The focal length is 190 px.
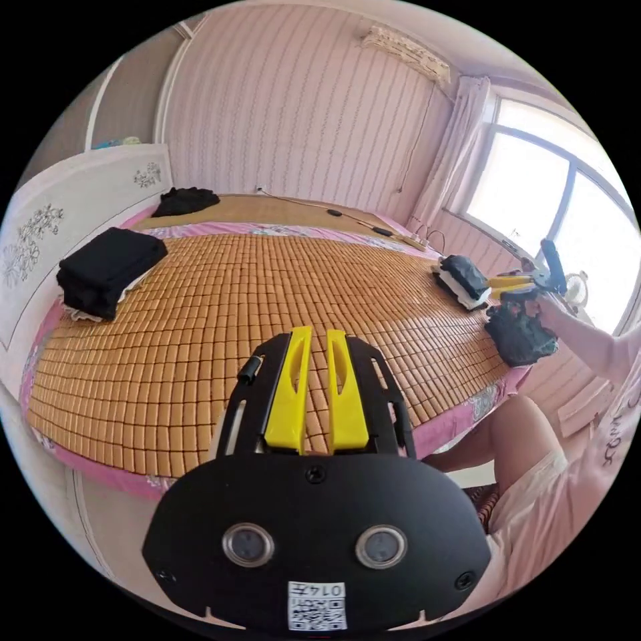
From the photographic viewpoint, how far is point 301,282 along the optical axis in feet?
1.988

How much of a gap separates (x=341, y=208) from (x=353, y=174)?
465 mm

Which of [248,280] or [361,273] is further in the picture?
[361,273]

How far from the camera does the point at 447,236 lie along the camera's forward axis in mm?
1773

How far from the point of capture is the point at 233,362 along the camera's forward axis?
1.155 feet

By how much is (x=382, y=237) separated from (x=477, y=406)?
1.244 meters

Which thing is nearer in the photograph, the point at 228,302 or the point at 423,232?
the point at 228,302

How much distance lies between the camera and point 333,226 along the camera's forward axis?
1162mm

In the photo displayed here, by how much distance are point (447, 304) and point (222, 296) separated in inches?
36.37

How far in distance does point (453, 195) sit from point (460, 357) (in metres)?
2.216

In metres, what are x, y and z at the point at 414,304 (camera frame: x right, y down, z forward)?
(0.366, -0.092, 0.689)

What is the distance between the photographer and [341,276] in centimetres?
69.6

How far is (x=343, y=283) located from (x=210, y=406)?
22.12 inches

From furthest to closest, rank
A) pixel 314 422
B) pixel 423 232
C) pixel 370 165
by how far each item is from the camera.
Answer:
1. pixel 423 232
2. pixel 370 165
3. pixel 314 422

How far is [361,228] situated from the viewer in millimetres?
1289

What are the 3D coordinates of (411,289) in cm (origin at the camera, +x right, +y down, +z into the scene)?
(40.0, -17.0, 77.9)

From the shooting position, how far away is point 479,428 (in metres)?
0.483

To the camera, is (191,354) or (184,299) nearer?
(191,354)

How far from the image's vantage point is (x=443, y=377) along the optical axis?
18.04 inches

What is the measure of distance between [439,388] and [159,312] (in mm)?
765

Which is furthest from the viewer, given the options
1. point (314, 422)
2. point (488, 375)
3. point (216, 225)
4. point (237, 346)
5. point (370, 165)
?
point (370, 165)

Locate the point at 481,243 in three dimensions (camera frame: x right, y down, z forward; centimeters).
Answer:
(163.3, -86.1, 139.4)

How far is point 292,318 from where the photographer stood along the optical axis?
0.481 m
